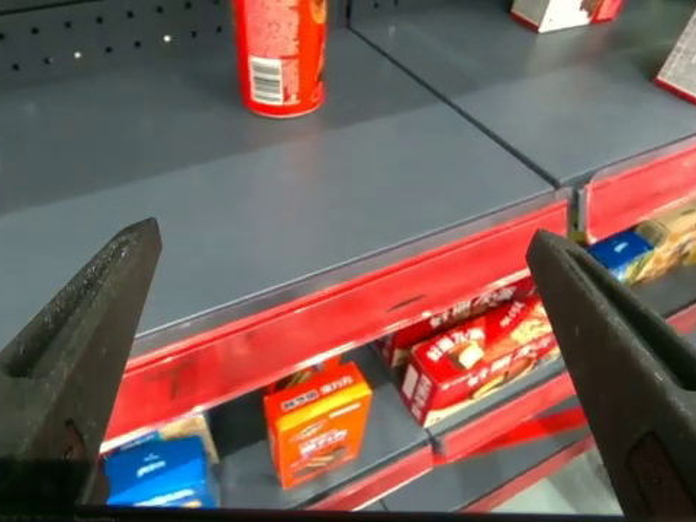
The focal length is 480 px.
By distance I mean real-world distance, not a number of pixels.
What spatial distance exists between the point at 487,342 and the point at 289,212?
401mm

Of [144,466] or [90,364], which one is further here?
[144,466]

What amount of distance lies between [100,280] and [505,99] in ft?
1.236

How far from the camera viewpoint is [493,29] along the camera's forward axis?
1.626 feet

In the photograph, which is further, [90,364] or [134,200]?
[134,200]

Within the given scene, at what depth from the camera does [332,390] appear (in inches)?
18.84

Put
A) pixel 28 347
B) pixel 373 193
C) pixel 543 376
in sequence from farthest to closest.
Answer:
pixel 543 376 → pixel 373 193 → pixel 28 347

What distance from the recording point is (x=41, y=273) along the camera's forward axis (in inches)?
9.61

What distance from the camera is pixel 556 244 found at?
12.0cm

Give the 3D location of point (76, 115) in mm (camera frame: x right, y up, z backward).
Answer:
(-207, 111, -349)

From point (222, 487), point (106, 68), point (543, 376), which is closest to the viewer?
point (106, 68)

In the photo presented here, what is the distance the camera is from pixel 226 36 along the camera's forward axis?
43.7 cm

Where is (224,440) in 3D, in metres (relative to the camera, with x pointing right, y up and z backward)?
(-0.160, -0.230, -0.604)

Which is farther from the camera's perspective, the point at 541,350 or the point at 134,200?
the point at 541,350

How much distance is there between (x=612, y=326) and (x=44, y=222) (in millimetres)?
291

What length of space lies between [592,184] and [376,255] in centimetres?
16.2

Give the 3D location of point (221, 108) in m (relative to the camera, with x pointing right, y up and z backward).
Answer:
(-0.099, 0.119, -0.366)

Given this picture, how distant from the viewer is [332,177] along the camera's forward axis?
0.316 meters

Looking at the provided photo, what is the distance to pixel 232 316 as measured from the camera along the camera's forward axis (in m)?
0.236

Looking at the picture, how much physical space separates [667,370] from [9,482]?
0.106m

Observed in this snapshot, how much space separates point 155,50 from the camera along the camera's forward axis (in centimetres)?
40.8

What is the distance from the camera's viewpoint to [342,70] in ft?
1.381

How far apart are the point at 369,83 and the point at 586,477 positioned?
3.371 ft
